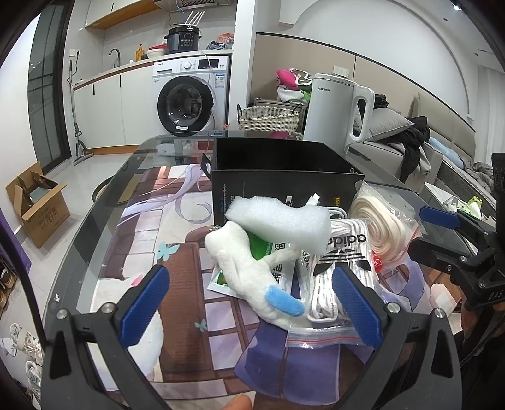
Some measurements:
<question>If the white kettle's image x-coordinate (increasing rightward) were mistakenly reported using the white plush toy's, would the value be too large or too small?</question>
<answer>too small</answer>
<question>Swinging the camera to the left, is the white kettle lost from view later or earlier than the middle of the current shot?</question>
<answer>earlier</answer>
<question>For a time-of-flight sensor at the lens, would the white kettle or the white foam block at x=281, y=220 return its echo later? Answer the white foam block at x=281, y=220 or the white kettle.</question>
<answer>the white kettle</answer>
